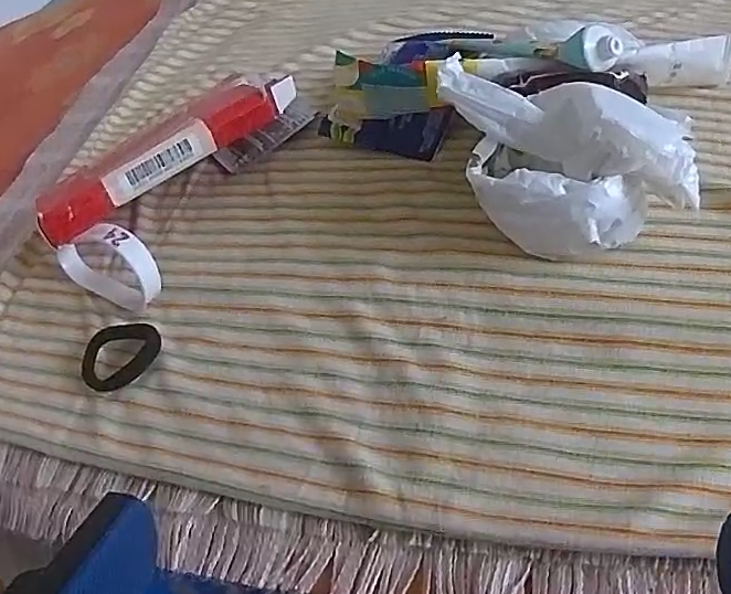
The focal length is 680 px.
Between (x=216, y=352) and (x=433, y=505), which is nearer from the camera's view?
(x=433, y=505)

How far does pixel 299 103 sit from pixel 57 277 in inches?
6.67

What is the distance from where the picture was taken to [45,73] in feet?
2.088

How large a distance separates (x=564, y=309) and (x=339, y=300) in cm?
9.2

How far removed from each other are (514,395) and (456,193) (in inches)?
4.27

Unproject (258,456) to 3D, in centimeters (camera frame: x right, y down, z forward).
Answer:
(-4.0, 5.9, 24.6)

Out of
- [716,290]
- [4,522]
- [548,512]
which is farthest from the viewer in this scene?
[4,522]

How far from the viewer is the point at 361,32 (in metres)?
0.426

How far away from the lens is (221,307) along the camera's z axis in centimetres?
30.1

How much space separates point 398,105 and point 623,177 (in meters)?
0.118

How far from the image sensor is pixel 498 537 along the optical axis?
7.94 inches

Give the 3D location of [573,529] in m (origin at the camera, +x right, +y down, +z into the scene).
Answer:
(0.064, 0.073, 0.196)

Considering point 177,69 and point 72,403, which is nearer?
point 72,403

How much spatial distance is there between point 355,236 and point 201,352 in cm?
8.5

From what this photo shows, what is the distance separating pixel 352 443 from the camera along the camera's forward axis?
0.783ft

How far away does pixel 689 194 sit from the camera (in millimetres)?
228

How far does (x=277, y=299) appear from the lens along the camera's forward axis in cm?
29.2

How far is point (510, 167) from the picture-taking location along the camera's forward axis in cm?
25.4

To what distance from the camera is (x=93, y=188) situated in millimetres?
315

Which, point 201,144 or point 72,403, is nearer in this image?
point 72,403

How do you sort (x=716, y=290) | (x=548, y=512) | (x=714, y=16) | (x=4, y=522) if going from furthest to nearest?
(x=714, y=16), (x=4, y=522), (x=716, y=290), (x=548, y=512)

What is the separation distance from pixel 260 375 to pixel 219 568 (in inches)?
3.12

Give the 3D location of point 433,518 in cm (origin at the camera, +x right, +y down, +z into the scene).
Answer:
(2.1, 7.1, 21.1)
